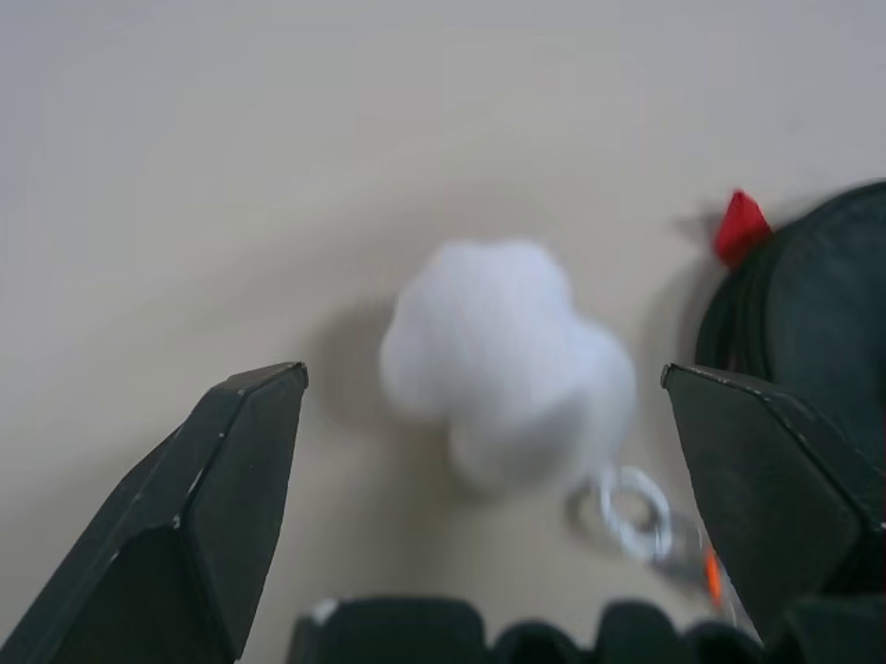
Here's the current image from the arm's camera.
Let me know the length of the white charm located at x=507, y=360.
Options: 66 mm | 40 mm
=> 66 mm
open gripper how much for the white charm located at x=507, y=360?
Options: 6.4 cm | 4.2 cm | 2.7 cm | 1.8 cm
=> 4.2 cm
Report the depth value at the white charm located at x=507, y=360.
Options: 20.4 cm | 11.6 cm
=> 11.6 cm
